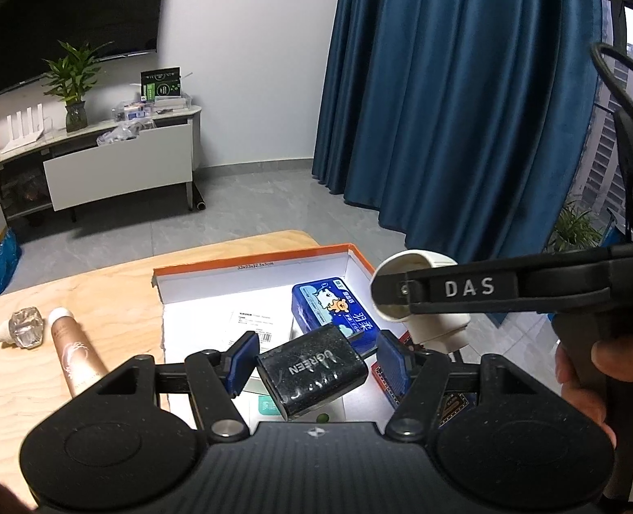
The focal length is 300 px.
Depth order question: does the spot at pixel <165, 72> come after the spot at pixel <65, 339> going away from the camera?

Yes.

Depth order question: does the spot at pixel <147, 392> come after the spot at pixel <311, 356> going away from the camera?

No.

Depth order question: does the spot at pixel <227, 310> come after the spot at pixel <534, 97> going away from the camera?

No.

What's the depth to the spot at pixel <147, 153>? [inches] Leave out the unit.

37.6

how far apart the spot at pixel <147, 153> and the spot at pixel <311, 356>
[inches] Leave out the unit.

44.1

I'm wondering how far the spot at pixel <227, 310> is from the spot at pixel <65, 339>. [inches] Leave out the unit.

7.0

